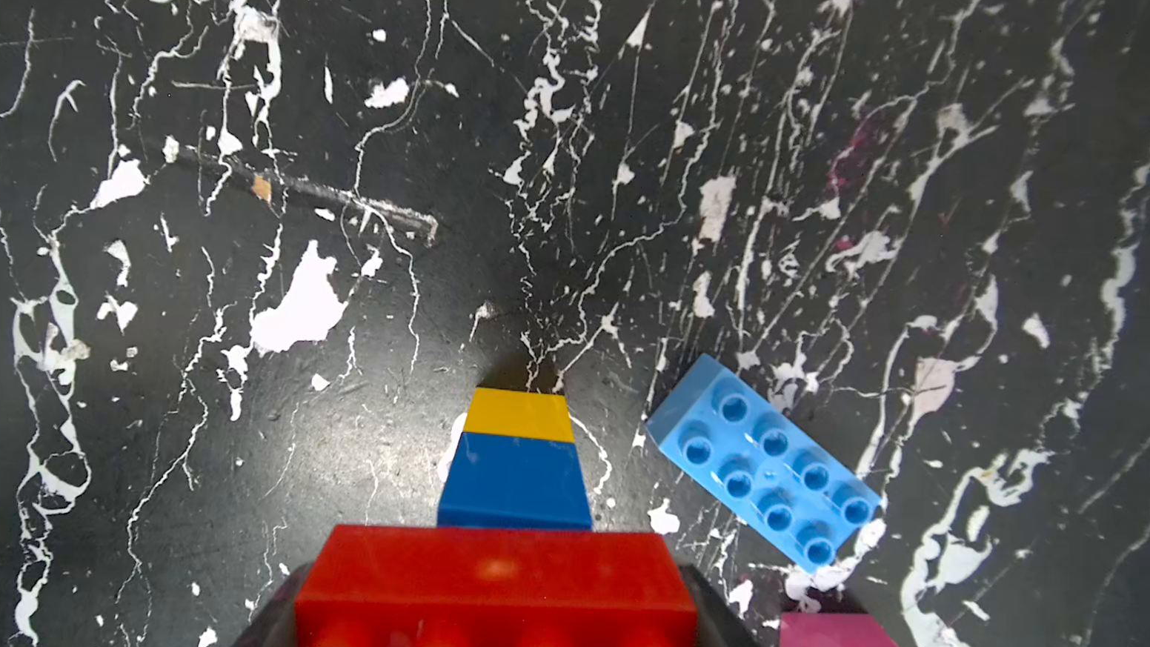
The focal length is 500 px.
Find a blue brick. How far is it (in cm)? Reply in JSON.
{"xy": [722, 433], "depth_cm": 15.3}
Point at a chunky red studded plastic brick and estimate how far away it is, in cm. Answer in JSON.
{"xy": [475, 637], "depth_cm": 7.9}
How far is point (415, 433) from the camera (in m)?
0.18
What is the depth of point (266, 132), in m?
0.17
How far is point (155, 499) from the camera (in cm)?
18.8
